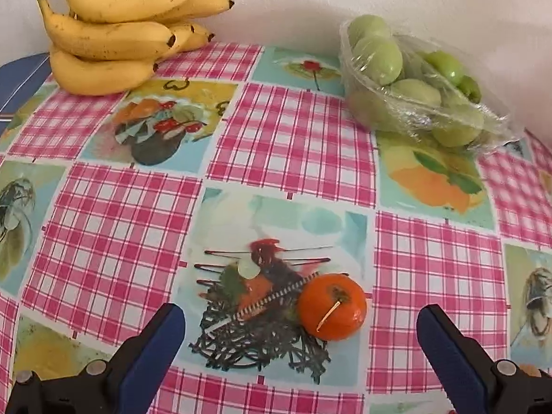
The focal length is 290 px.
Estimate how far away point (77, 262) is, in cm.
15.5
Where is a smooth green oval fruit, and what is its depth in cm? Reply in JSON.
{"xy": [377, 57], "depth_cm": 19.4}
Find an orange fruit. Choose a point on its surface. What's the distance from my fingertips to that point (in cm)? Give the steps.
Where the fingertips would meet: pixel (298, 301), depth: about 13.1 cm
Orange fruit: pixel (319, 296), depth: about 14.3 cm
Forward = object depth - fingertip depth = 14.3 - 13.1 = 1.2 cm
Right of the fingertips: about 1.1 cm
Down from the fingertips: about 0.1 cm
Total distance = sqrt(forward^2 + right^2 + down^2) = sqrt(1.2^2 + 1.1^2 + 0.1^2) = 1.6 cm
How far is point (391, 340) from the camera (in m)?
0.17
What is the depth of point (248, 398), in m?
0.14
